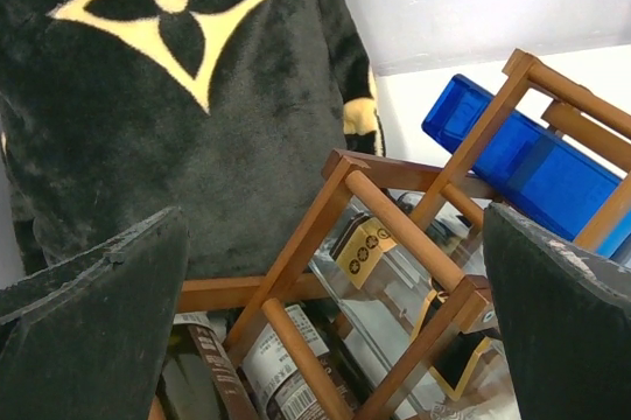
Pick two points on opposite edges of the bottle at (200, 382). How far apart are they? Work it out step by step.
Real size ≈ 4.6 cm
Edges: (161, 403), (232, 367)
Size in pixels = √((232 - 161)² + (403 - 367)²) = 80 px
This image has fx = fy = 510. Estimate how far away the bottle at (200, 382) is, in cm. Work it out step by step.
Distance = focal length × real size / size in pixels = 510 × 4.6 / 80 = 29.3 cm
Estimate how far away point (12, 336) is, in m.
0.07
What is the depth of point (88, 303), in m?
0.09
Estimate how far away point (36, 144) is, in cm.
37.8
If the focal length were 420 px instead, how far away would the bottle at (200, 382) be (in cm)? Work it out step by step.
Distance = focal length × real size / size in pixels = 420 × 4.6 / 80 = 24.1 cm
